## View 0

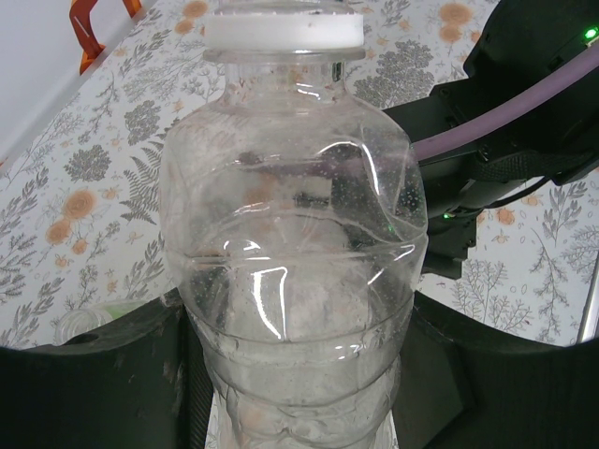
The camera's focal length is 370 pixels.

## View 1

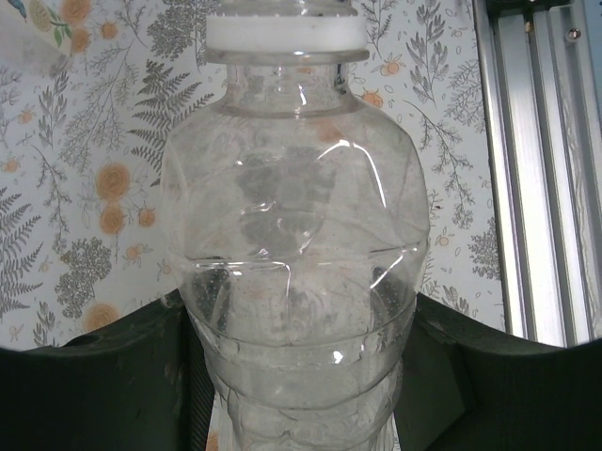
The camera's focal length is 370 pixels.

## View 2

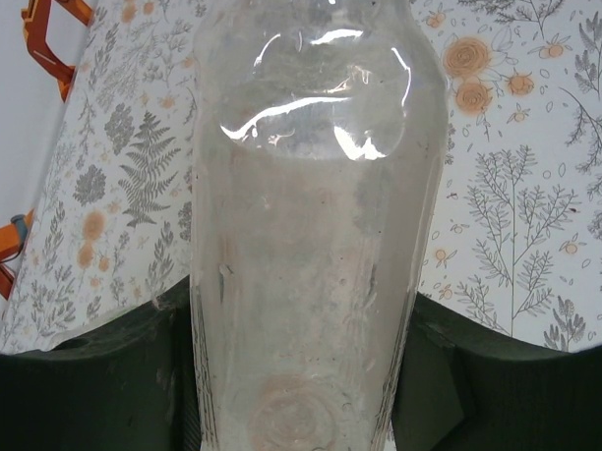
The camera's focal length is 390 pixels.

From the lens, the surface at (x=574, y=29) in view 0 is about 14.4 cm away.
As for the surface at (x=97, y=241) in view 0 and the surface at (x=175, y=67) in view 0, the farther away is the surface at (x=175, y=67) in view 0.
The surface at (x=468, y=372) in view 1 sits 6.2 cm from the camera.
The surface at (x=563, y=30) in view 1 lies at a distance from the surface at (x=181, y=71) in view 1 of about 36.7 cm.
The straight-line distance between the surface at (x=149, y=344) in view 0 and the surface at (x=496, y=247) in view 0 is 41.2 cm.
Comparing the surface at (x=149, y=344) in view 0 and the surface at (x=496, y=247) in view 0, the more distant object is the surface at (x=496, y=247) in view 0.
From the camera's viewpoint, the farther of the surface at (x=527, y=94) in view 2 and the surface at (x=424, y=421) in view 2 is the surface at (x=527, y=94) in view 2.
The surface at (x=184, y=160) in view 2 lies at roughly 47.0 cm from the camera.
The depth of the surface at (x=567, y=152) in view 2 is 31.6 cm.
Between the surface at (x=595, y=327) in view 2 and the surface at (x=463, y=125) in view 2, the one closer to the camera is the surface at (x=595, y=327) in view 2.
